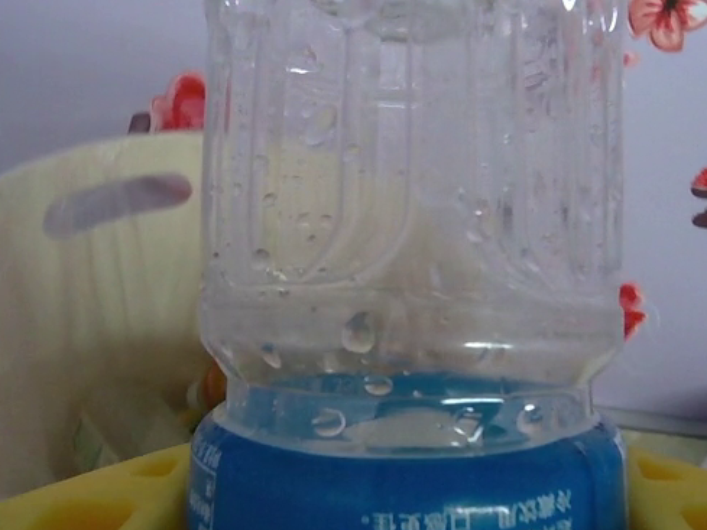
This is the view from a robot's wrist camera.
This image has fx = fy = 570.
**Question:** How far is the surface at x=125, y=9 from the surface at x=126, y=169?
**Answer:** 0.123 meters.

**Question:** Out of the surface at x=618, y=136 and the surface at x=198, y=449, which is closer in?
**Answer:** The surface at x=198, y=449.

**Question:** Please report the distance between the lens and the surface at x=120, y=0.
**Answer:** 0.386 meters.

